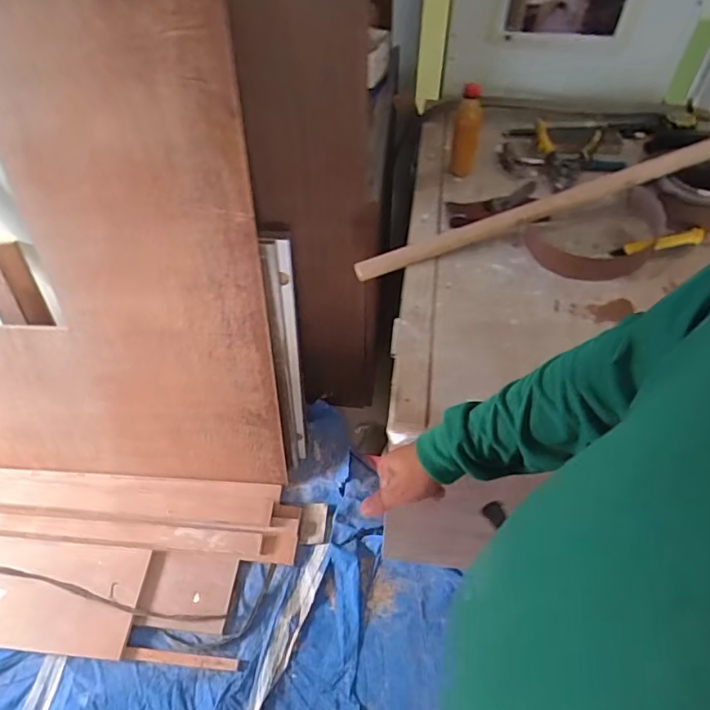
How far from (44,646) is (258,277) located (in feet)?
3.311

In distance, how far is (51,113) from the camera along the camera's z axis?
944mm

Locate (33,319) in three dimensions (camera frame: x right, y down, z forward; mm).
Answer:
(-846, -94, 1371)

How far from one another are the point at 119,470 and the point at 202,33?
1.115 m

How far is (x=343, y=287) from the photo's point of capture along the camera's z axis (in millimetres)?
1223

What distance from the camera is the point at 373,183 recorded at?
1.033 meters

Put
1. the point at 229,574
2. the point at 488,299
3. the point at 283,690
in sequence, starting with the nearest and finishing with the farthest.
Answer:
the point at 488,299
the point at 283,690
the point at 229,574

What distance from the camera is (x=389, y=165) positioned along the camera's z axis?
52.95 inches

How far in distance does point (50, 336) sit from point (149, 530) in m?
0.554

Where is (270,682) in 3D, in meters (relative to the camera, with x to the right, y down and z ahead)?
(-0.192, 0.749, 1.167)

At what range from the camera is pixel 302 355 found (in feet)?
4.379

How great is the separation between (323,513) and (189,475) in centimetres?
38.8

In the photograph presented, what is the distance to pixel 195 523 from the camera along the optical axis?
4.502ft

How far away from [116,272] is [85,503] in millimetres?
707

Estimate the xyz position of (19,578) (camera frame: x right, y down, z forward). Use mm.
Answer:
(-853, 566, 1297)

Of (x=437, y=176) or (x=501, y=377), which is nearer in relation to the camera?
(x=501, y=377)

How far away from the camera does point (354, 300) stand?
126.4cm

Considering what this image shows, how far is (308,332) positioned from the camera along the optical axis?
1288 millimetres

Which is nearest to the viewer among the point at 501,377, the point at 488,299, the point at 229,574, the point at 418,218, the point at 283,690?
the point at 501,377

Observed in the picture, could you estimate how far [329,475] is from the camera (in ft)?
4.887

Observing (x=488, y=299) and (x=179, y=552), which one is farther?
(x=179, y=552)

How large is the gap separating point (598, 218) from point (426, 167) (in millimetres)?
361

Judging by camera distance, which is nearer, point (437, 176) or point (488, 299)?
point (488, 299)
